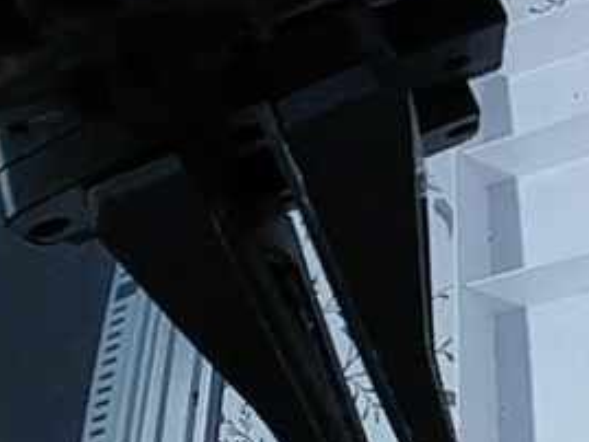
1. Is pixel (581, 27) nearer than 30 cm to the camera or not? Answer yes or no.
no
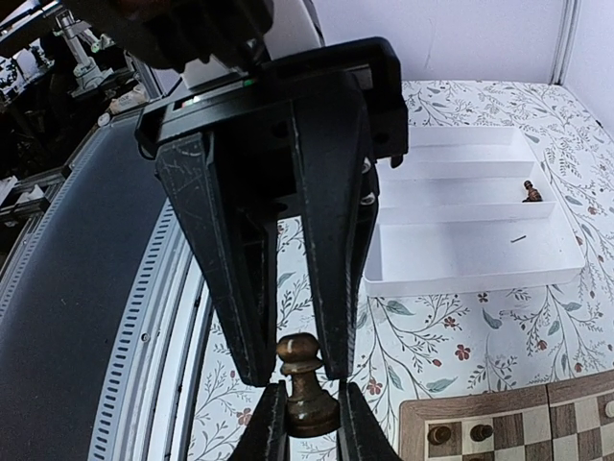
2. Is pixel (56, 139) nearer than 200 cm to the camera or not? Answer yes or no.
no
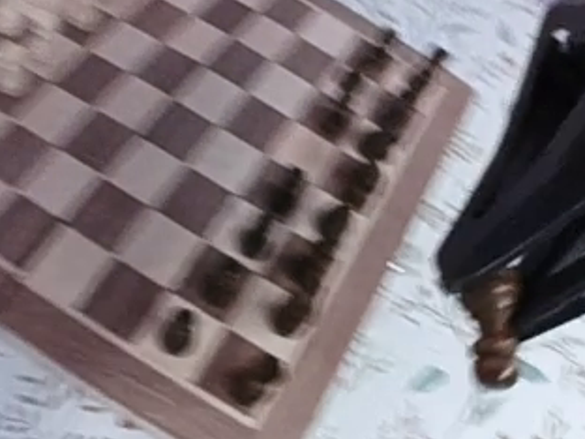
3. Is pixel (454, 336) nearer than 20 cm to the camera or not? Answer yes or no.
no
